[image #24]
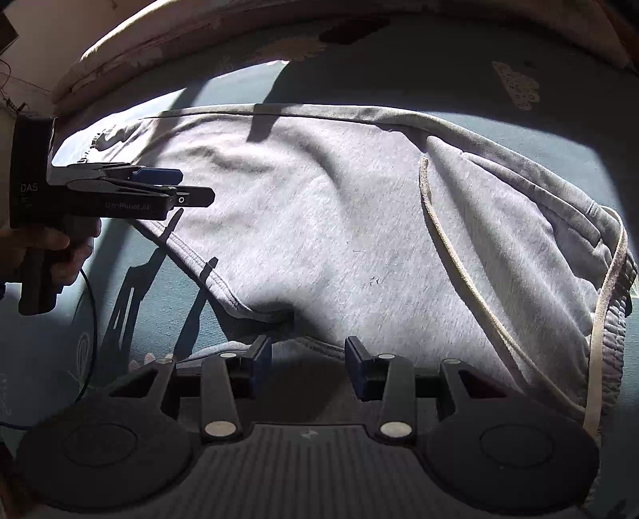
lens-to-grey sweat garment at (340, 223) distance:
26 cm
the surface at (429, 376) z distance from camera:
8 cm
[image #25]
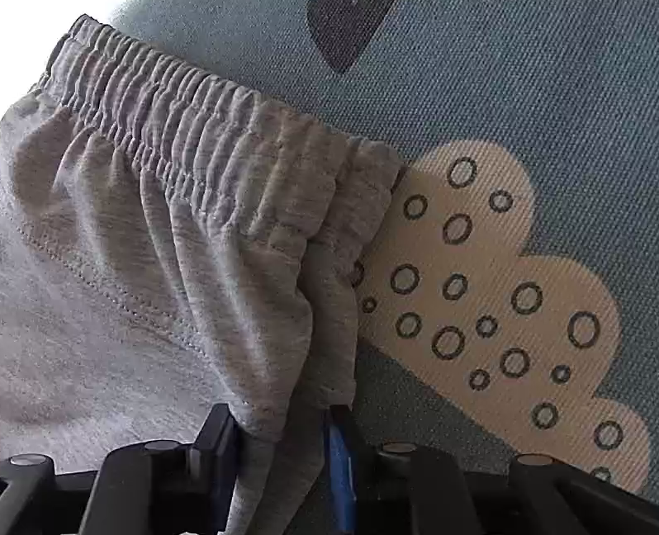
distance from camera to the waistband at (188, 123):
16 cm
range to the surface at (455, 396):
16 cm
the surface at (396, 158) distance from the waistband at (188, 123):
6 cm
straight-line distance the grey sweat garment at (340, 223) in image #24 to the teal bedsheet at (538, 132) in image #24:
27 cm
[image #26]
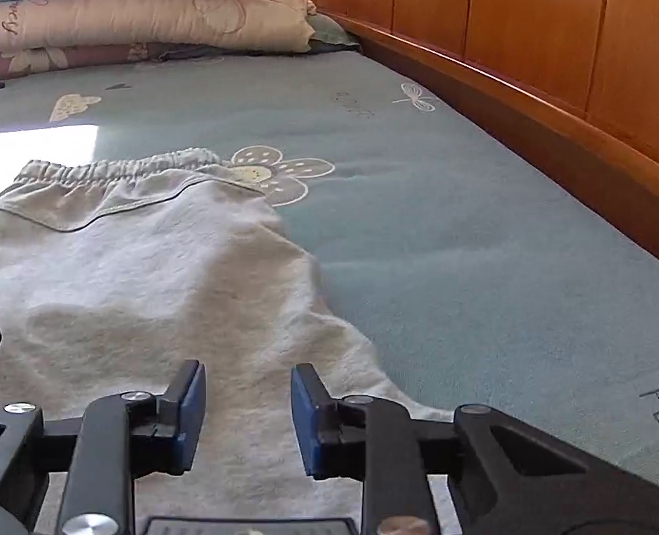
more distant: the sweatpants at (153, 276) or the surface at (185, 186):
the surface at (185, 186)
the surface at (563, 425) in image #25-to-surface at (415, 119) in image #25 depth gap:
4 cm
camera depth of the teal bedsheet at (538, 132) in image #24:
24 cm
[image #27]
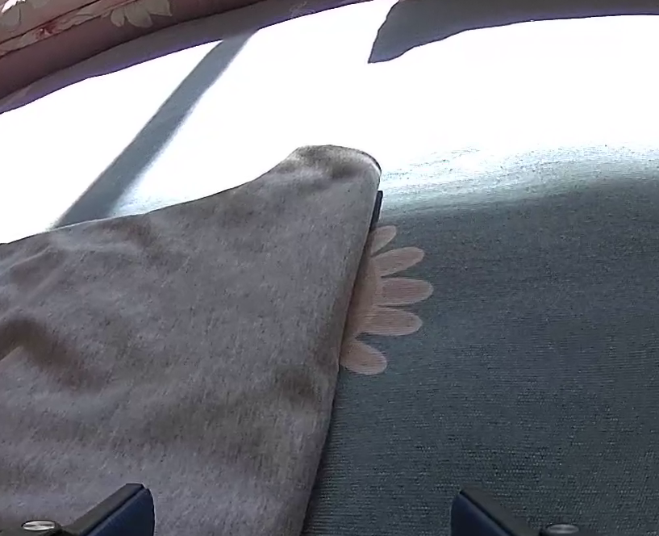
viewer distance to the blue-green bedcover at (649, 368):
21 cm
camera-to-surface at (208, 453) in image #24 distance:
5 cm
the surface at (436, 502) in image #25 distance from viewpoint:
8 cm
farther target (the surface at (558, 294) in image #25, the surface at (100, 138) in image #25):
the surface at (100, 138) in image #25
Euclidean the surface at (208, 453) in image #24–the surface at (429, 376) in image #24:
7 cm
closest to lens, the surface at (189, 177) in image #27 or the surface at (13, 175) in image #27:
the surface at (189, 177) in image #27
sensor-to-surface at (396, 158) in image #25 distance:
18 cm
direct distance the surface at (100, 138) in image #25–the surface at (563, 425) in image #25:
16 cm
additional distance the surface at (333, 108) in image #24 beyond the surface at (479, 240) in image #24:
11 cm
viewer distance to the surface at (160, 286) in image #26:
27 cm
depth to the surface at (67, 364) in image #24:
28 cm
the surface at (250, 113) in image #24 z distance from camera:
36 cm
